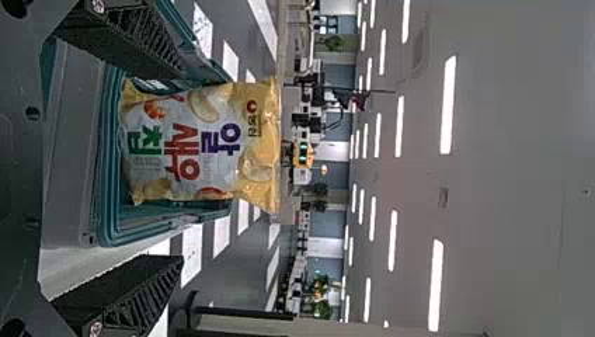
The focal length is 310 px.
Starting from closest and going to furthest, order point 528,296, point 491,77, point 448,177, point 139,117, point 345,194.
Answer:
point 139,117 → point 528,296 → point 491,77 → point 448,177 → point 345,194

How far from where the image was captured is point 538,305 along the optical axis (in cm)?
221.2

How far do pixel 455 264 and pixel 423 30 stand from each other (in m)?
3.916

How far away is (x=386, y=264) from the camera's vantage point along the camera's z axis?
6.729 meters

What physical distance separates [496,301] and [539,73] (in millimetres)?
1977

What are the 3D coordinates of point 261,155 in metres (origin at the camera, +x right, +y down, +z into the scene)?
(-0.048, -0.016, 0.410)

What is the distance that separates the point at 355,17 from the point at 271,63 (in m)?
8.548

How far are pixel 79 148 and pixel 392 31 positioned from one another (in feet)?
28.224

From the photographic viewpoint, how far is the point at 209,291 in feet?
10.131

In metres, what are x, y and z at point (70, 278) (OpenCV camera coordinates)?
(-0.257, 0.127, 0.342)

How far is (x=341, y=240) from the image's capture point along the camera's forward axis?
13062 mm

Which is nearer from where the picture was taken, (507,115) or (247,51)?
(507,115)

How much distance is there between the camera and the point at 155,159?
1.329 feet

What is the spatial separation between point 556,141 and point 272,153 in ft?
8.358

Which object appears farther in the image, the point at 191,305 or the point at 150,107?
the point at 191,305

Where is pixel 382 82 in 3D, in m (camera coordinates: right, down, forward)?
(2.303, -2.313, 8.263)

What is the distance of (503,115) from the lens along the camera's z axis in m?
2.803

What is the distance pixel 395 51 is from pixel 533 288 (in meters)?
6.188

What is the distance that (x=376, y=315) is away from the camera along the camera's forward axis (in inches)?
285.42

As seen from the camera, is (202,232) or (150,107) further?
(202,232)

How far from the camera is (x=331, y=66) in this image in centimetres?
1305.9

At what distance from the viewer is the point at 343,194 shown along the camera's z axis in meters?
13.064

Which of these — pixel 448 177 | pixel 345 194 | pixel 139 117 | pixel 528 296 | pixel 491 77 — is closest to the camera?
pixel 139 117
